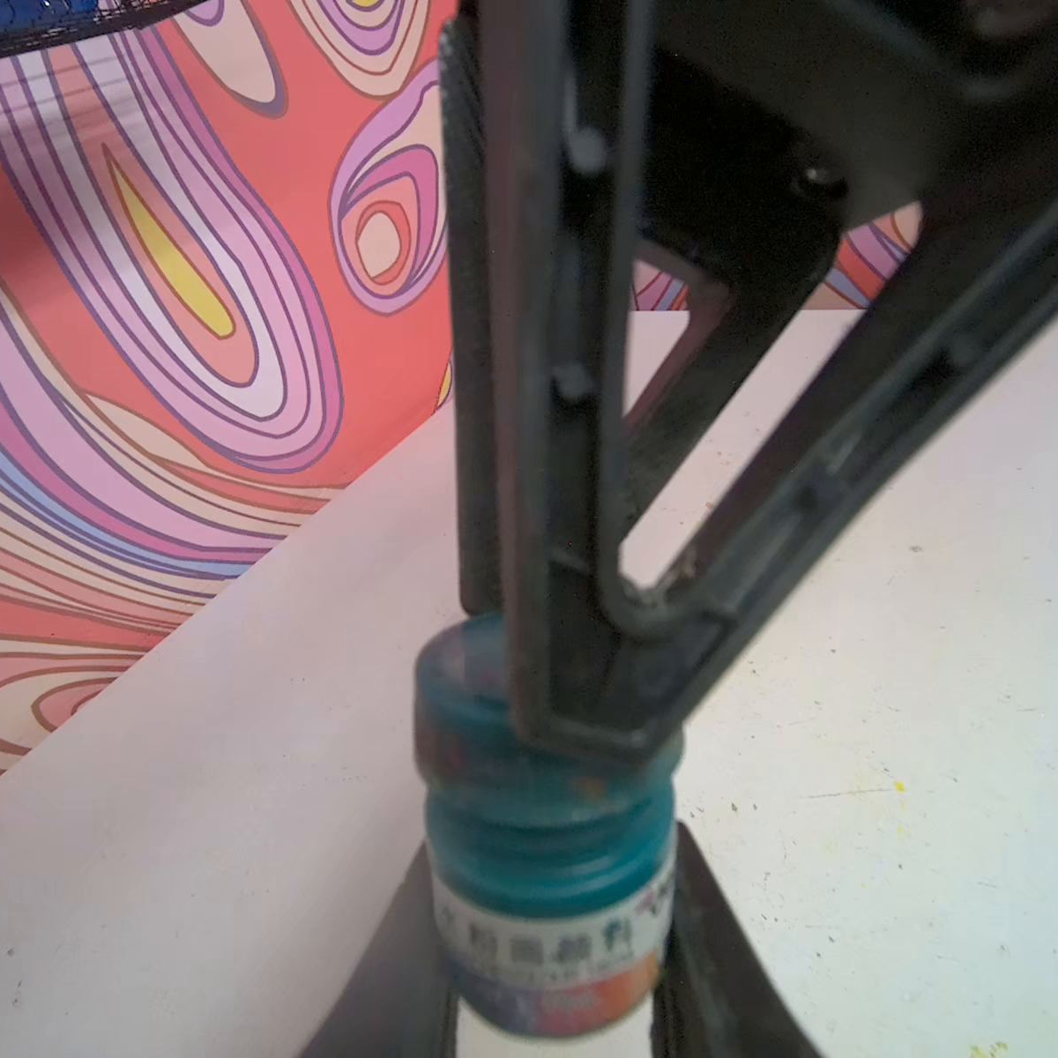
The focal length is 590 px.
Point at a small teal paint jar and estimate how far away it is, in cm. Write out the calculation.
Pixel: (535, 923)
Opposite edges: (426, 826), (674, 826)
Span in the image = 674 - 426 = 248 px
True span ≈ 2.9 cm
Depth = focal length × true span / span in the image = 590 × 2.9 / 248 = 6.9 cm
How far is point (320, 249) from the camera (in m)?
0.59
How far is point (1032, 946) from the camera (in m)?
0.22
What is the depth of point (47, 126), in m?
0.43
